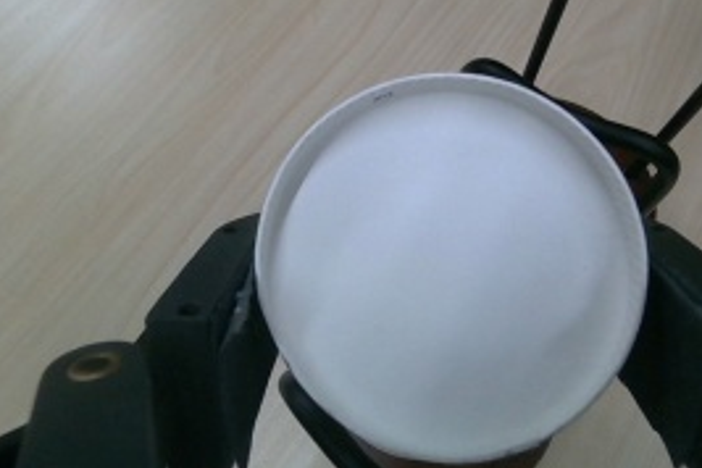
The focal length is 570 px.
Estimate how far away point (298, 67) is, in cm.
31.5
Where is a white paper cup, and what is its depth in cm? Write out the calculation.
Pixel: (450, 248)
Edge pixels: (313, 128), (588, 403)
Size in the image = sqrt((588 - 313)**2 + (403 - 128)**2) = 389 px
Physical size ~ 5.4 cm
Depth = focal length * physical size / size in the image = 570 * 5.4 / 389 = 7.9 cm
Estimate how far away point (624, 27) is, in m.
0.33
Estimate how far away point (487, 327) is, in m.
0.08
